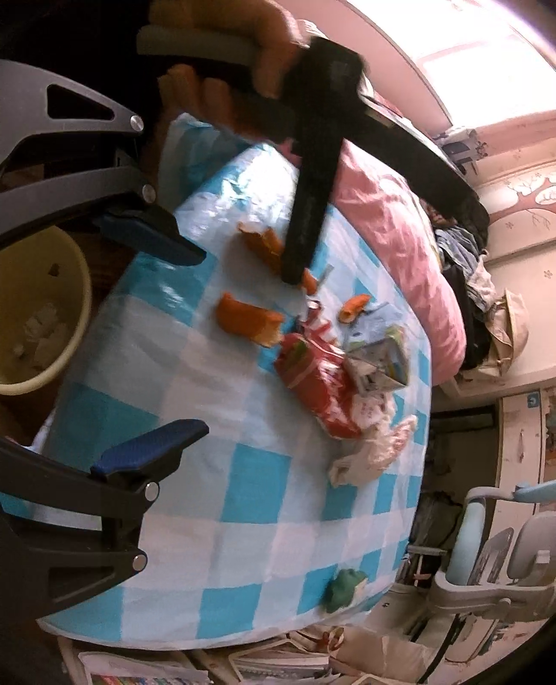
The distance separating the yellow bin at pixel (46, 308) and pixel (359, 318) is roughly 516 millimetres.
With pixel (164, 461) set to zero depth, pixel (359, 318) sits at 199 millimetres.
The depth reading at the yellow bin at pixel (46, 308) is 356 millimetres.
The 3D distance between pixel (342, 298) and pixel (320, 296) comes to 42 millimetres.
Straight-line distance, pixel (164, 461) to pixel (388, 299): 379 millimetres.
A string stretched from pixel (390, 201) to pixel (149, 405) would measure 485 millimetres.
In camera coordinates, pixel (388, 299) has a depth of 370 millimetres.
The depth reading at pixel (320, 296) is 255 millimetres.
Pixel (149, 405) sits 130 millimetres from the camera.
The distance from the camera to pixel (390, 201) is 392 millimetres.
